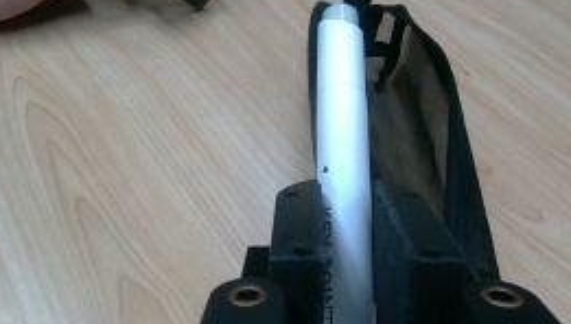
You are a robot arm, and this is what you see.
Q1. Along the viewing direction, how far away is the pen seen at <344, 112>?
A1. about 0.122 m

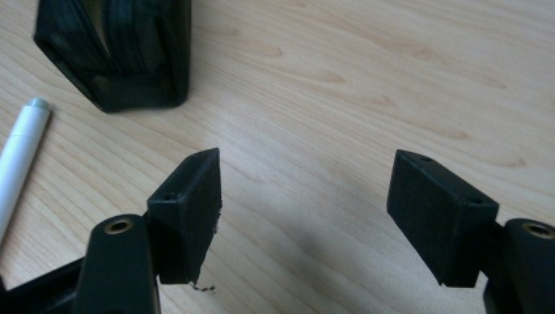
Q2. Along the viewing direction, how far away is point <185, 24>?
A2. about 0.168 m

